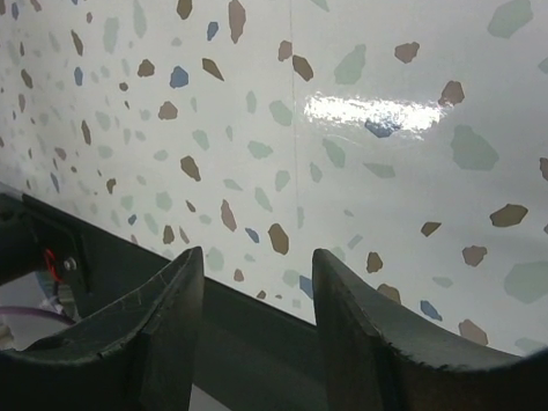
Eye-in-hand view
**Question:** Of the point at (95, 97) and the point at (323, 22), which one is farther from the camera? Answer in a sentence.
**Answer:** Between the point at (323, 22) and the point at (95, 97), the one lying at greater depth is the point at (95, 97).

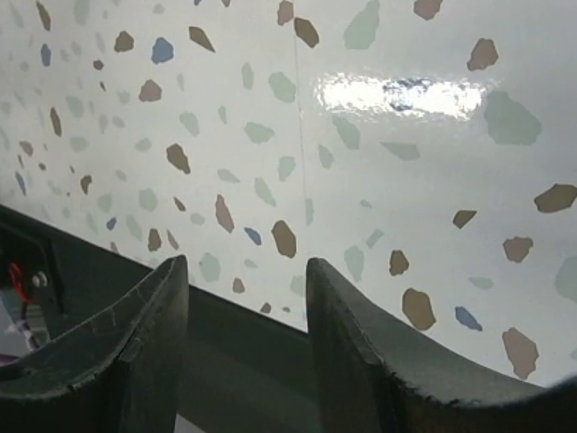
**Question:** Of the point at (174, 145) and the point at (356, 57), which one is farther from the camera? Answer in a sentence.
**Answer:** Between the point at (356, 57) and the point at (174, 145), the one lying at greater depth is the point at (174, 145).

